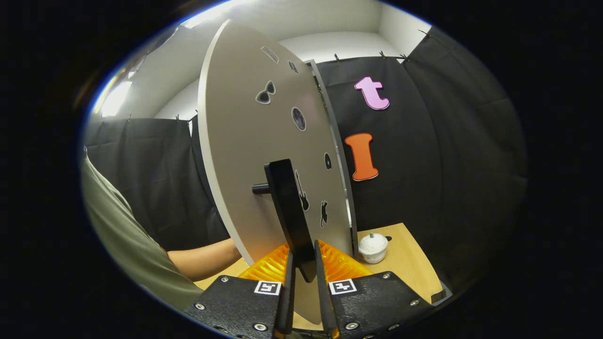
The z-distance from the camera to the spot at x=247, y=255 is 7.4 centimetres.
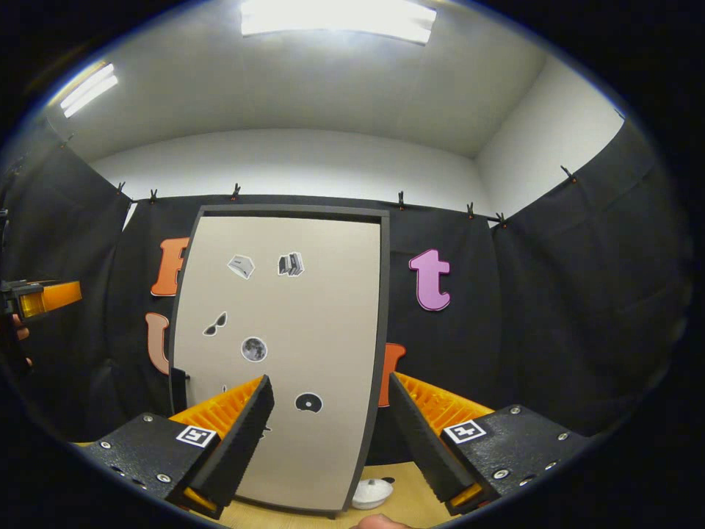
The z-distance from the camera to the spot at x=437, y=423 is 8.3 centimetres.
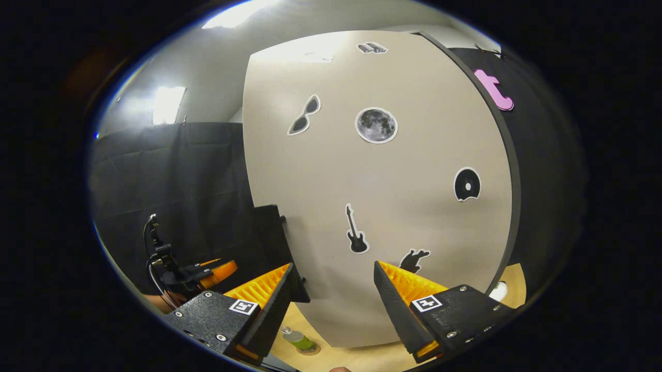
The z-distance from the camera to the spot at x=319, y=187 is 18.7 centimetres.
